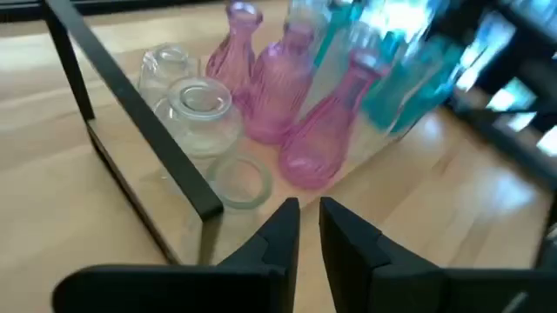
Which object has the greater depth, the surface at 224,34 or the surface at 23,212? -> surface at 224,34
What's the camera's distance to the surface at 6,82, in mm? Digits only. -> 328
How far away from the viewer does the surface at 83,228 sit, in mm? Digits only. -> 261
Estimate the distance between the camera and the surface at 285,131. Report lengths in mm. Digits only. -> 313
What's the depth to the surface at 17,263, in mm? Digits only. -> 230
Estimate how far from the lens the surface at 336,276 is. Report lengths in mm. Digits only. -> 83
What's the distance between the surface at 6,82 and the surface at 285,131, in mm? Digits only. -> 333
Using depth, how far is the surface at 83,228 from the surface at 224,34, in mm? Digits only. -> 404
